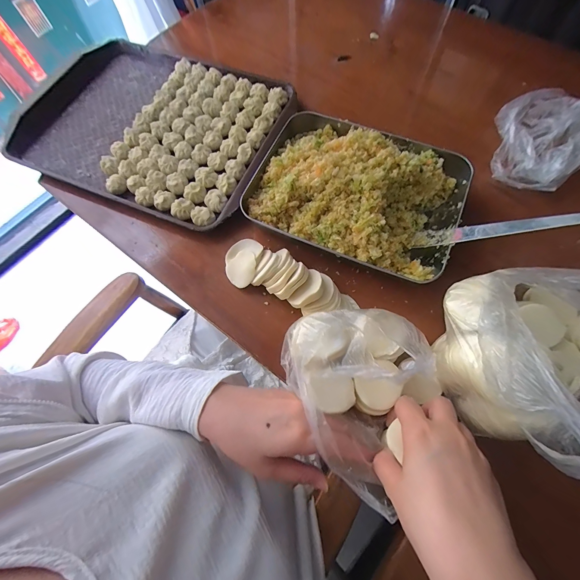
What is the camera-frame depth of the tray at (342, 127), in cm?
36.6
